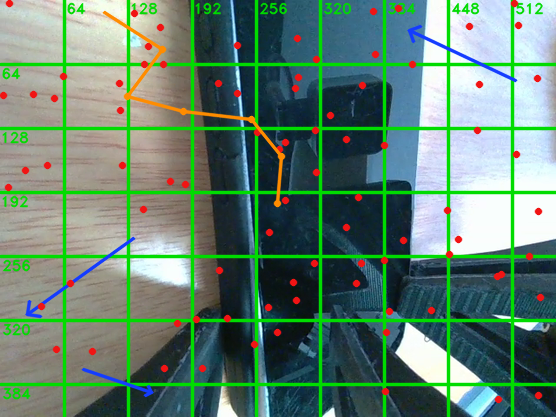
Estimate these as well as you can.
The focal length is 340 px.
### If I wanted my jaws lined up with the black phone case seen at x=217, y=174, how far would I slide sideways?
1.5 cm to the left

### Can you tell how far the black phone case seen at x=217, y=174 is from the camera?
about 8.3 cm

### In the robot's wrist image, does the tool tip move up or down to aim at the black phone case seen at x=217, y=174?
up

